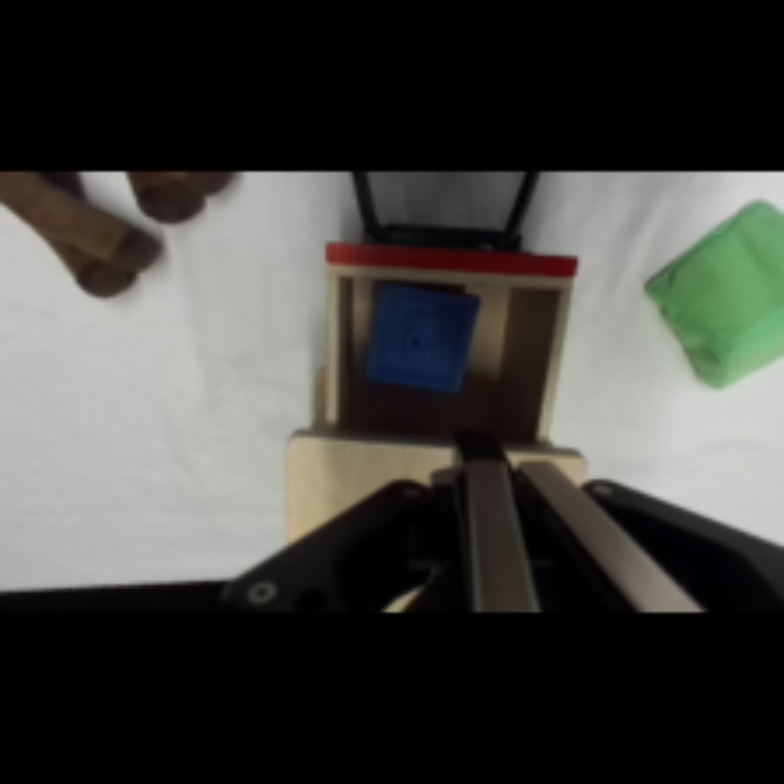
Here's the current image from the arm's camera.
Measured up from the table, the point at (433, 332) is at 6.1 cm.
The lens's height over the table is 29.2 cm.
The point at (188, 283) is 0.0 cm above the table.
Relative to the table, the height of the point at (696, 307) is 2.5 cm.
